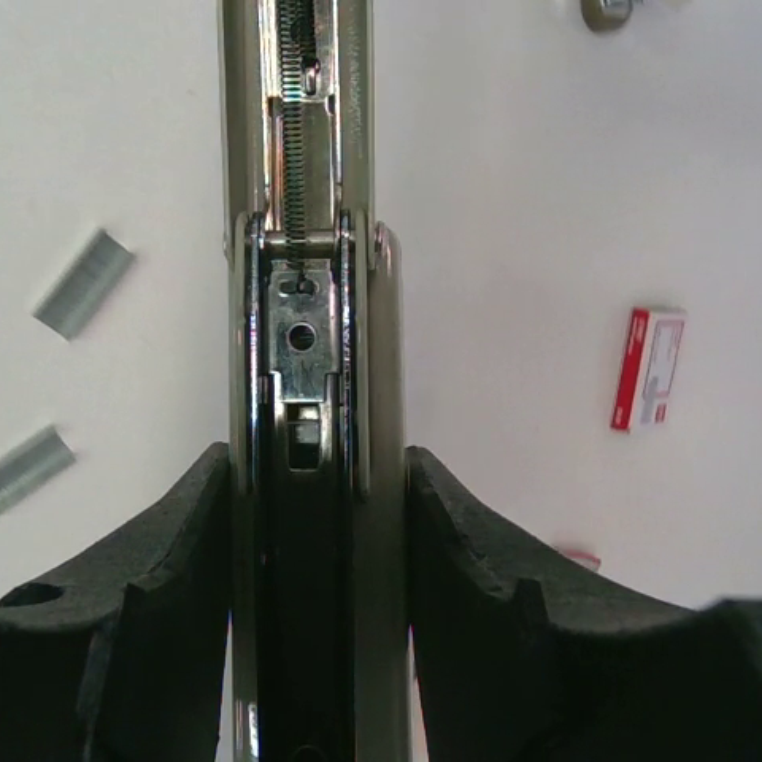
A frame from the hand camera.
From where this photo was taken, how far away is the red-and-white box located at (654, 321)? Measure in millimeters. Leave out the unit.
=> 365
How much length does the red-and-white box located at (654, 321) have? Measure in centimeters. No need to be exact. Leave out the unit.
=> 7
